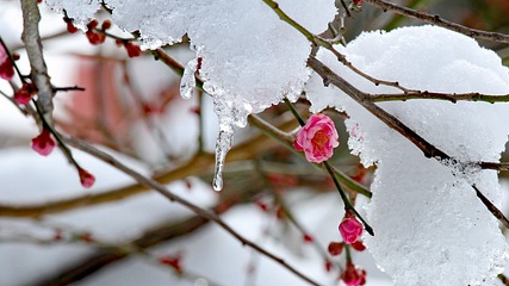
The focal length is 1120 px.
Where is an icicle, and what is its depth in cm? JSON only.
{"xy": [222, 153], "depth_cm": 44.3}
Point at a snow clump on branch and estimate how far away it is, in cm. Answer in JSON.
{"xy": [419, 184], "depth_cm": 45.8}
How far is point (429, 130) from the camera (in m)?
0.460
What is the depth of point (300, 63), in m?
0.437
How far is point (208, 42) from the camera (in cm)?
44.2
